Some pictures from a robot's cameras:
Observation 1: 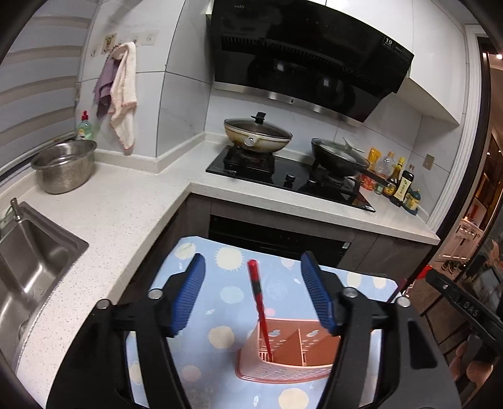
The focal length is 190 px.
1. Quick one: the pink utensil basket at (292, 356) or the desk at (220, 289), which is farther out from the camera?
the desk
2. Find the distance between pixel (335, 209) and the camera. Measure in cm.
approximately 68.8 cm
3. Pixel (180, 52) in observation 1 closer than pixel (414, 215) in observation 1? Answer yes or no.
yes
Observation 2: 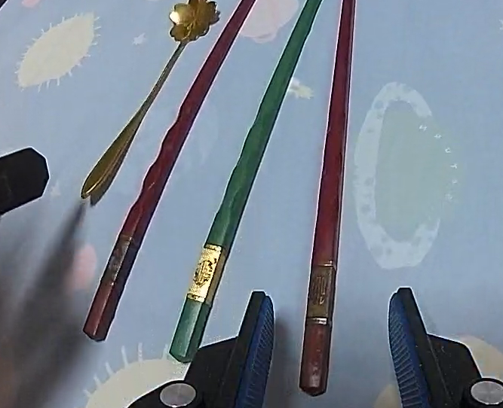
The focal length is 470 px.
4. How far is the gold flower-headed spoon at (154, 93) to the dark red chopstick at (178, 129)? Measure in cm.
approximately 3.0 cm
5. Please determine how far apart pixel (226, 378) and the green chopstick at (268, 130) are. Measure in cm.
approximately 10.9 cm
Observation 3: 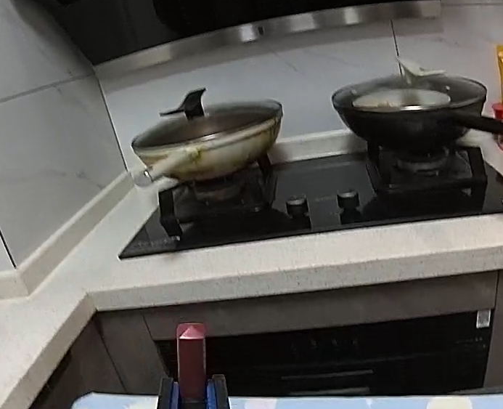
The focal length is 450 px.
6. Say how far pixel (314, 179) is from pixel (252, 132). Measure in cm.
approximately 20.9 cm
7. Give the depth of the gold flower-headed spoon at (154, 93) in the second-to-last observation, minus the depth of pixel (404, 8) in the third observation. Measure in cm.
-75.1 cm
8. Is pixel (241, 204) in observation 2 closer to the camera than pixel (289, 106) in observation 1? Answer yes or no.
yes
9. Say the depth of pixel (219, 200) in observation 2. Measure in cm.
approximately 17.0 cm
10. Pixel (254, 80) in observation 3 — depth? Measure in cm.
approximately 113.9 cm
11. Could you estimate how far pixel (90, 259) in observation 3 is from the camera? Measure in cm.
approximately 83.4 cm
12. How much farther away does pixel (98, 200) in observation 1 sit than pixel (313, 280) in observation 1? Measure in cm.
approximately 32.5 cm
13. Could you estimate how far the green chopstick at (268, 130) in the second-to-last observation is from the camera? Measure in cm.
approximately 17.7 cm
